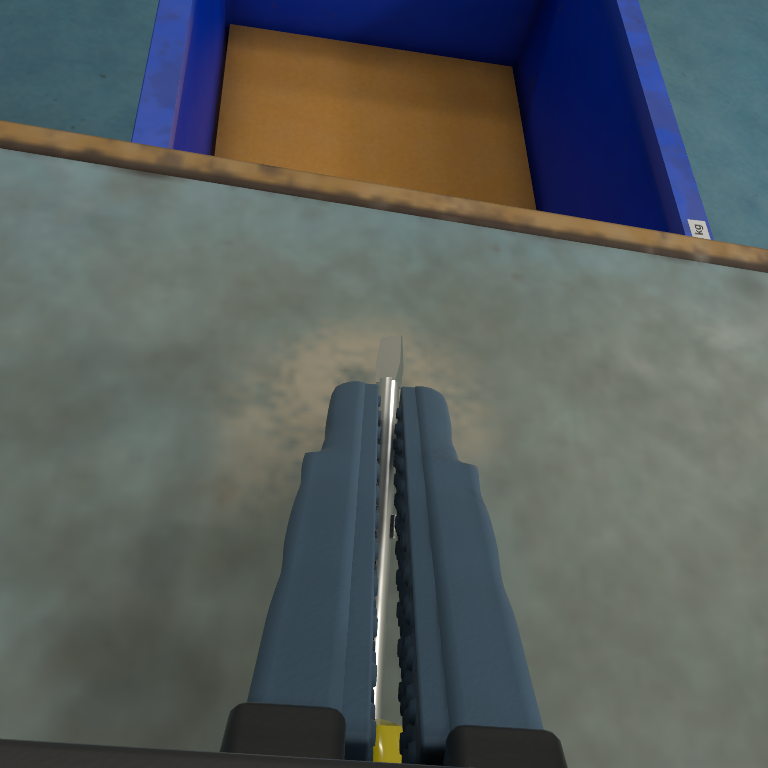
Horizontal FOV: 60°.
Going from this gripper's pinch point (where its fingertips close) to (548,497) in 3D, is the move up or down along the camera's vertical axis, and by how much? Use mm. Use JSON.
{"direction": "down", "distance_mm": 27}

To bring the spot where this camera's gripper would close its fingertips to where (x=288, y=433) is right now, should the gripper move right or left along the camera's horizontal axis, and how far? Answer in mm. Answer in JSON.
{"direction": "left", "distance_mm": 29}

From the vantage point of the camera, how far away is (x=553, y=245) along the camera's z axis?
255 mm

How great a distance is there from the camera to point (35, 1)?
1331 mm

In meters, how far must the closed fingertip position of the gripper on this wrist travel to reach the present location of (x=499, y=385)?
0.066

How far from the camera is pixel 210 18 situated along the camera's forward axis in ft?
2.041

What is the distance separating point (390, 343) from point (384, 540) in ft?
0.178

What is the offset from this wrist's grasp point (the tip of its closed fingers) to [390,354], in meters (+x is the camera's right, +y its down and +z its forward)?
(0.001, -0.016, 0.011)

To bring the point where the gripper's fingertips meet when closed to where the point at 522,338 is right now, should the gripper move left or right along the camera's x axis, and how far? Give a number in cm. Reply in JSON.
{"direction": "right", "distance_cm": 4.7}

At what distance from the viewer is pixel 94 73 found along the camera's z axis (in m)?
1.273

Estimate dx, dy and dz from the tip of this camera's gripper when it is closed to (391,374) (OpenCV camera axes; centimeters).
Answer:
(0.1, -1.0, 0.7)

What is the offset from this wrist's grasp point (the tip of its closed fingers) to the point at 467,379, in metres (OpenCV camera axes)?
(0.027, -0.009, 0.053)

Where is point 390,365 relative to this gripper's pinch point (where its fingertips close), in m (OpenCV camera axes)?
(0.001, -0.013, 0.009)

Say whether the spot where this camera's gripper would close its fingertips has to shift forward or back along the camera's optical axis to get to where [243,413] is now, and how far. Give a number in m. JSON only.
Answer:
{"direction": "forward", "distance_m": 0.033}

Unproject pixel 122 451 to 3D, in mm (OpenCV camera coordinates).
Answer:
(-74, 19, 189)

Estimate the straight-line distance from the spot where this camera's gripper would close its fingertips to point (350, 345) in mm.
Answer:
55

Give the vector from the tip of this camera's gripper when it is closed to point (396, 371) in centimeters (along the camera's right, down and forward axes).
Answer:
(0.3, -1.1, 0.7)

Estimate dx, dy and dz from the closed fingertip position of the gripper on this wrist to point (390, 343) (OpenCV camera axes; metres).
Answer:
(0.001, -0.019, 0.013)
